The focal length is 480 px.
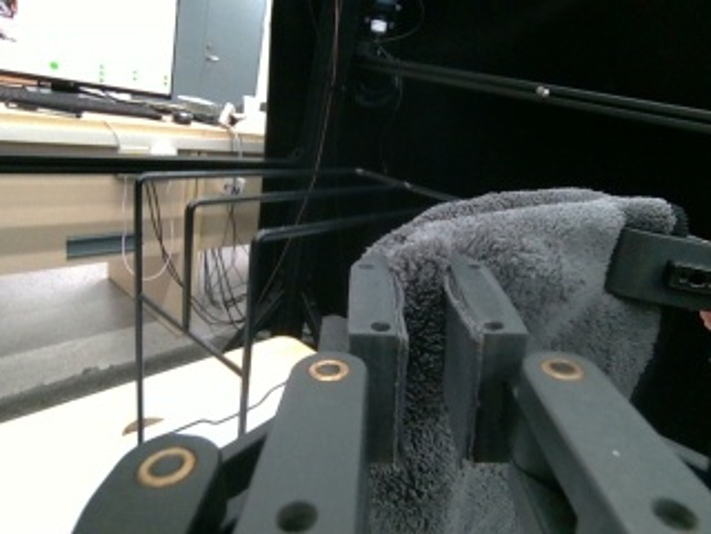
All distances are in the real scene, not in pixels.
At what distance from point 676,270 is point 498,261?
0.072 m

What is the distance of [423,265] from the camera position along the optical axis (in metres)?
0.112

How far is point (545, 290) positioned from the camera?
0.159 meters

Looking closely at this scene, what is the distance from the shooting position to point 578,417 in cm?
6.0

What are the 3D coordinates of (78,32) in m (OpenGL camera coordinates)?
(-0.838, 0.711, -1.467)

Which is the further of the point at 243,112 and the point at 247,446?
the point at 243,112

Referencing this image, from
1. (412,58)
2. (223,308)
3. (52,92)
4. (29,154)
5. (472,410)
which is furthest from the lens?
(223,308)

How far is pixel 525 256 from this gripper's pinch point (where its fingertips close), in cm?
5.6

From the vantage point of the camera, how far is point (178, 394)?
1.731 feet

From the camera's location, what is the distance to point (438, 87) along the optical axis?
128.5 cm

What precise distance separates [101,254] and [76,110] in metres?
0.409

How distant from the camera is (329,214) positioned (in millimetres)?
1506

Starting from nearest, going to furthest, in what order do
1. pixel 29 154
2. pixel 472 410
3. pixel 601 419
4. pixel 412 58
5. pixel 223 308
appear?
pixel 601 419
pixel 472 410
pixel 29 154
pixel 412 58
pixel 223 308

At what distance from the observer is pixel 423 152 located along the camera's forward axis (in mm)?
1355

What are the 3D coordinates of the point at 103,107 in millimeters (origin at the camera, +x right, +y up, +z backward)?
(-744, 469, -1431)

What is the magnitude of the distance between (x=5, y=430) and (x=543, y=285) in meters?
0.496

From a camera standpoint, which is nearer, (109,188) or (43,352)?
(109,188)

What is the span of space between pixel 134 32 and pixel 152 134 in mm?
439

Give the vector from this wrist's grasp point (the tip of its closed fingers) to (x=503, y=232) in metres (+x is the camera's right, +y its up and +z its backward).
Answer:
(0.032, 0.018, -0.029)

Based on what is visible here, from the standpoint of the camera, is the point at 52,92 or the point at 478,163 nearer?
the point at 478,163

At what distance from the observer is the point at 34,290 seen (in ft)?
6.040

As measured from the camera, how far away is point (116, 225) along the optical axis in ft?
4.699

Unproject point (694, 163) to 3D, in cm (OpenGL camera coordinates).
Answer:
(66.1, 20.2, -92.1)

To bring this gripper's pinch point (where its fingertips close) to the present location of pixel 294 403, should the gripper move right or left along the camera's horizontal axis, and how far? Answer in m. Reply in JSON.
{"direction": "left", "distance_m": 0.020}

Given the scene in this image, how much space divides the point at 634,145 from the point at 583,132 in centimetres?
11.0

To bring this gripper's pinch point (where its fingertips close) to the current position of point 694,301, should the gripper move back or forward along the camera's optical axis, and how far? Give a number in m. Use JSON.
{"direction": "forward", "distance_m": 0.050}

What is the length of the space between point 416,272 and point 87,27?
1.757 metres
